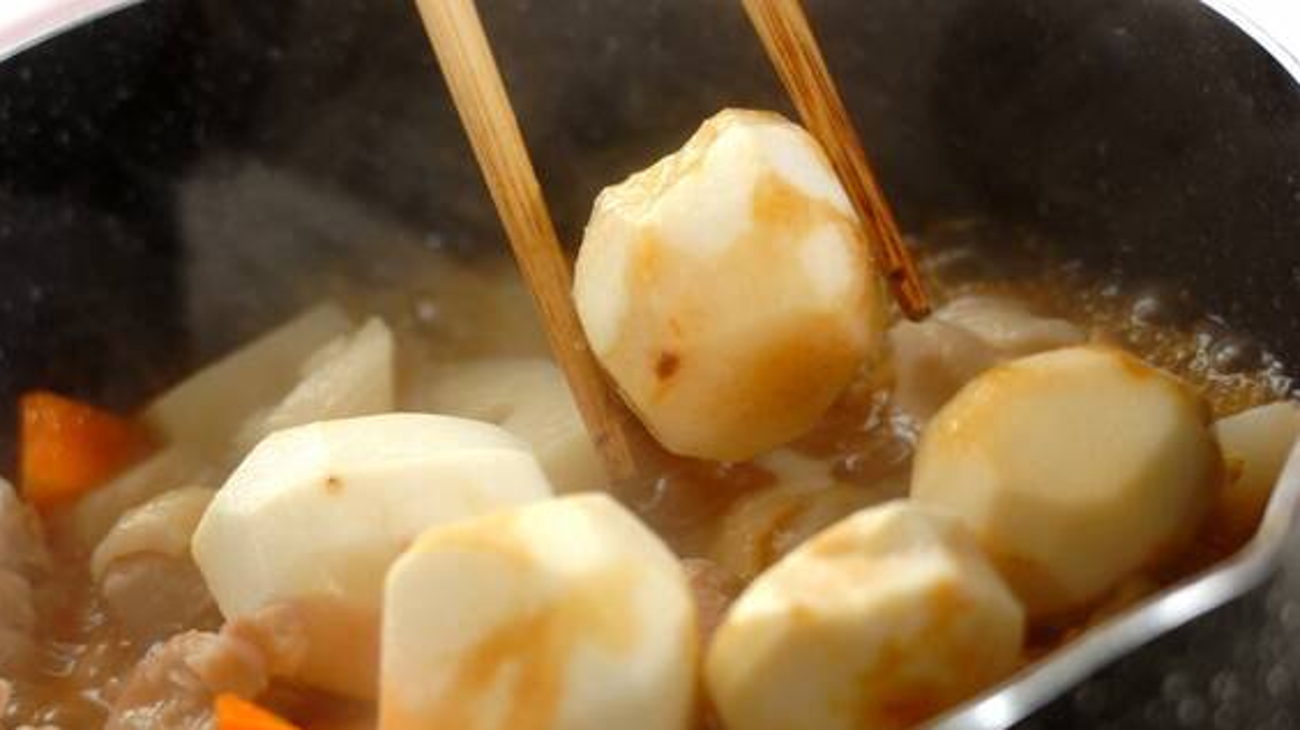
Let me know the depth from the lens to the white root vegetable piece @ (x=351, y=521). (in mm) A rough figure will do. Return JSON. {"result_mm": 446}
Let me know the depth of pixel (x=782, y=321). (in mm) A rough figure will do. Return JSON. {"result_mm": 451}
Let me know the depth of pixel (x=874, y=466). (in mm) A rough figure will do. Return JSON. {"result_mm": 500}
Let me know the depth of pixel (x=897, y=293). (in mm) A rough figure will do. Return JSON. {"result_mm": 500}
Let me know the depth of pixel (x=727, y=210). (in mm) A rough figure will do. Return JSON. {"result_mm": 449}
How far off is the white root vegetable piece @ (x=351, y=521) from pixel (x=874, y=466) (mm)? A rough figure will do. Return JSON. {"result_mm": 95}
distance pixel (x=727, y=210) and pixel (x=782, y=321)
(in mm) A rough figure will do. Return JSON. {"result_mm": 17}
